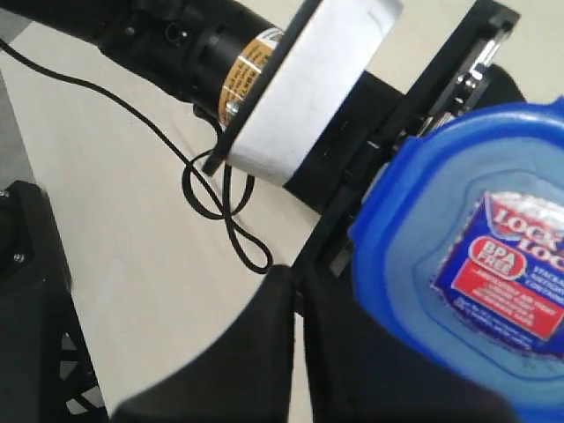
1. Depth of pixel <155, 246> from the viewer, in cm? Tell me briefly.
The camera is separated from pixel <155, 246> by 38.2 cm.
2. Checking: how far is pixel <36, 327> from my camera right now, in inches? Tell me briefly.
The camera is separated from pixel <36, 327> by 15.6 in.
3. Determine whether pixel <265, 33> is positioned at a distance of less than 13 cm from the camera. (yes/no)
No
